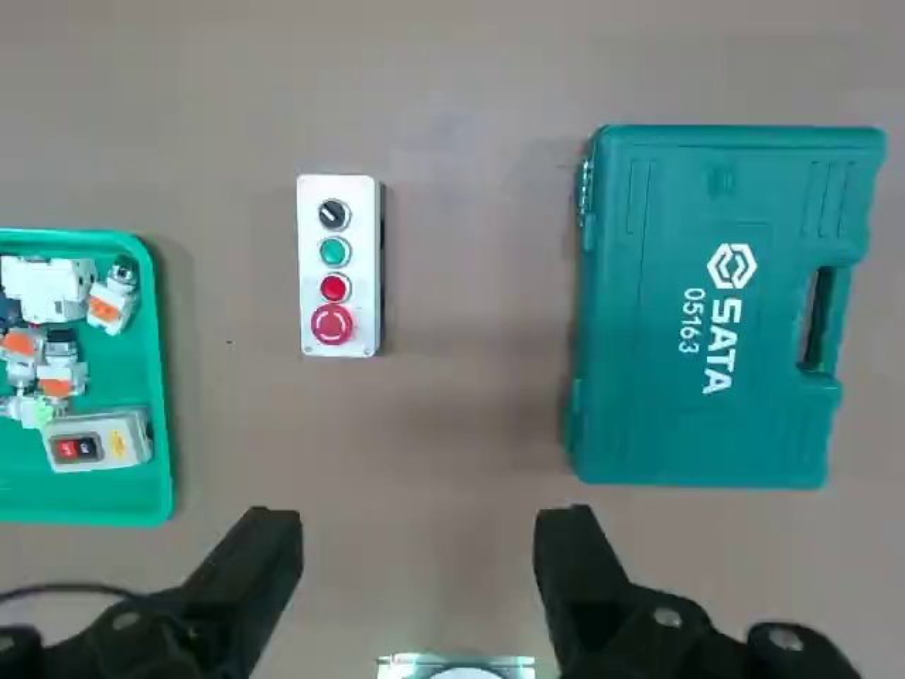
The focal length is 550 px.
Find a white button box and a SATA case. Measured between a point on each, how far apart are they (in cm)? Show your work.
White button box: pixel (338, 269), depth: about 50.8 cm
SATA case: pixel (721, 304), depth: about 50.2 cm
Difference across the image: about 35.5 cm
Depth difference = 50.8 - 50.2 = 0.6 cm
Total distance = sqrt(difference across the image^2 + depth difference^2) = sqrt(35.5^2 + 0.6^2) = 35.5 cm
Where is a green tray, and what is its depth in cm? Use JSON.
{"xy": [154, 408], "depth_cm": 59.3}
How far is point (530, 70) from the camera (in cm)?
52.8
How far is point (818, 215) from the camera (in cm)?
48.2
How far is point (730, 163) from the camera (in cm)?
47.4
